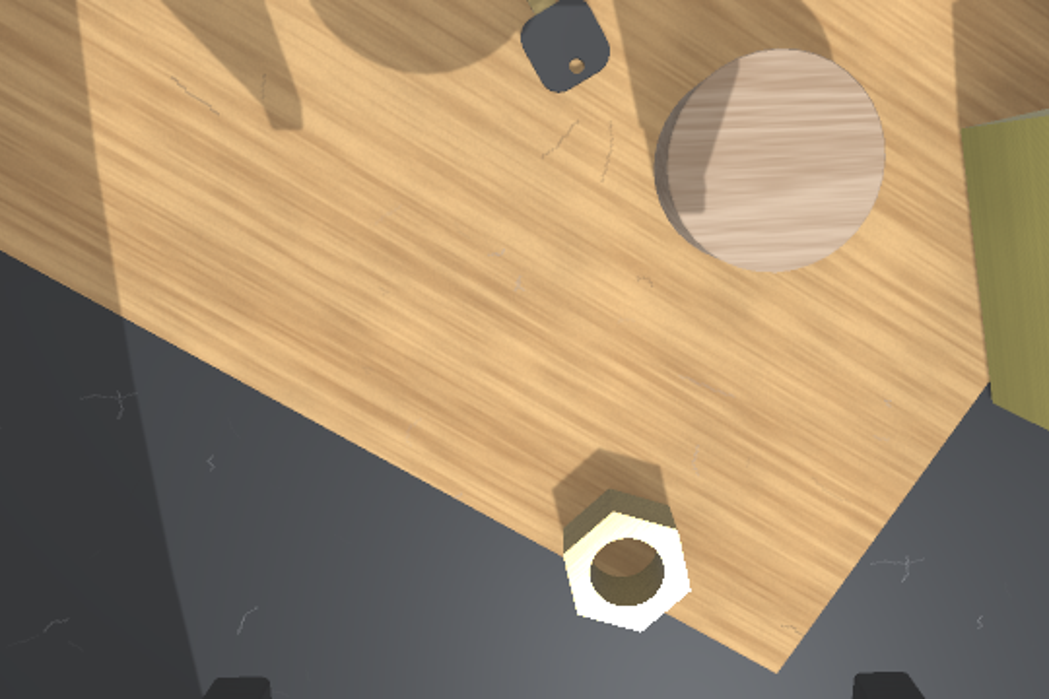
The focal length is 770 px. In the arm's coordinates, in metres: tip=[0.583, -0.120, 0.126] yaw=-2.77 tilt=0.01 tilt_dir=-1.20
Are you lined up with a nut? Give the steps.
Nut: at (632, 591)
Spot straight below the gripper: (561, 438)
Error right in the image ≈ 0.021 m
Error up in the image ≈ -0.043 m
Image right, in the arm's axes = (cos(yaw), sin(yaw)) = (cos(-2.77), sin(-2.77)) = (-0.932, -0.363)
Image up, in the arm's axes = (-sin(yaw), cos(yaw)) = (0.363, -0.932)
Move = error right * image right + error up * image up = 0.021 * (-0.932, -0.363) + (-0.043) * (0.363, -0.932) = (-0.035, 0.032) m
New position = tip + move = (0.583, -0.120) + (-0.035, 0.032) = (0.548, -0.088) m
Distance to move = sqrt((-0.035)^2 + 0.032^2) = 0.047 m
Lined up (within 0.02 m)? 0.047 >= 0.02, so no
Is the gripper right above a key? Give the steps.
Key: at (564, 41)
Spot straight below the gripper: (561, 438)
Error right in the image ≈ 0.001 m
Error up in the image ≈ 0.107 m
Image right, in the arm's axes = (cos(yaw), sin(yaw)) = (cos(-2.77), sin(-2.77)) = (-0.932, -0.363)
Image up, in the arm's axes = (-sin(yaw), cos(yaw)) = (0.363, -0.932)
Move = error right * image right + error up * image up = 0.001 * (-0.932, -0.363) + 0.107 * (0.363, -0.932) = (0.038, -0.100) m
New position = tip + move = (0.583, -0.120) + (0.038, -0.100) = (0.621, -0.220) m
Distance to move = sqrt(0.038^2 + (-0.100)^2) = 0.107 m
Lined up (within 0.02 m)? 0.107 >= 0.02, so no
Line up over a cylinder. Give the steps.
Cylinder: at (772, 160)
Spot straight below the gripper: (561, 438)
Error right in the image ≈ 0.050 m
Error up in the image ≈ 0.076 m
Image right, in the arm's axes = (cos(yaw), sin(yaw)) = (cos(-2.77), sin(-2.77)) = (-0.932, -0.363)
Image up, in the arm's axes = (-sin(yaw), cos(yaw)) = (0.363, -0.932)
Move = error right * image right + error up * image up = 0.050 * (-0.932, -0.363) + 0.076 * (0.363, -0.932) = (-0.019, -0.089) m
New position = tip + move = (0.583, -0.120) + (-0.019, -0.089) = (0.564, -0.209) m
Distance to move = sqrt((-0.019)^2 + (-0.089)^2) = 0.091 m
Already lined up (within 0.02 m)? 0.091 >= 0.02, so no
